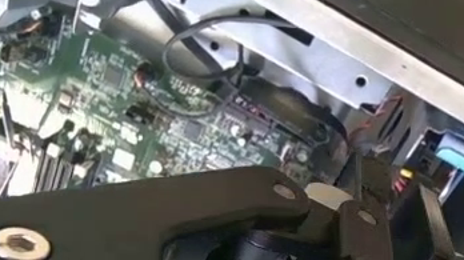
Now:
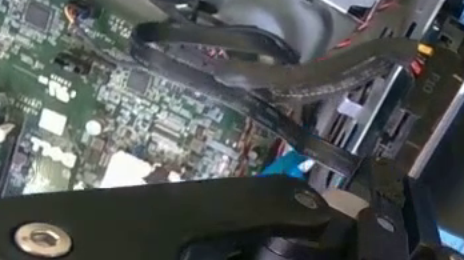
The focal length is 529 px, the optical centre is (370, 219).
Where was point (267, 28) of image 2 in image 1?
[300, 90]
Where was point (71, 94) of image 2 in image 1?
[138, 137]
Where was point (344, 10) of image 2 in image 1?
[356, 105]
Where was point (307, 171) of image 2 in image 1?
hidden
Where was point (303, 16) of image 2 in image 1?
hidden
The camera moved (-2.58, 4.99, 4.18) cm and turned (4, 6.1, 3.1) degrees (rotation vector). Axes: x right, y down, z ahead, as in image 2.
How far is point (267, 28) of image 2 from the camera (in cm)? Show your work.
Match in image 1: (300, 90)
Lens distortion: small
With the camera's turn undone = (300, 90) rotated by (-4, -6.1, -3.1) degrees = (237, 132)
Parallax in y = 132 − 28 = 104 px
Pixels from centre = 132 − 219 = -87 px
Depth = (focal length × move down − pixels from centre × move ahead) ÷ parallax = (529 × 4.99 − (-87) × 4.18) ÷ 104 = (2639.71 − (-363.66)) ÷ 104 = 3003.37 ÷ 104 = 28.9 cm
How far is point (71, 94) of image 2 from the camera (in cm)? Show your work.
Match in image 1: (138, 137)
Lens distortion: small
With the camera's turn undone = (138, 137) rotated by (-4, -6.1, -3.1) degrees = (66, 186)
Parallax in y = 186 − 94 = 92 px
Pixels from centre = 186 − 219 = -33 px
Depth = (focal length × move down − pixels from centre × move ahead) ÷ parallax = (529 × 4.99 − (-33) × 4.18) ÷ 92 = (2639.71 − (-137.94)) ÷ 92 = 2777.65 ÷ 92 = 30.2 cm
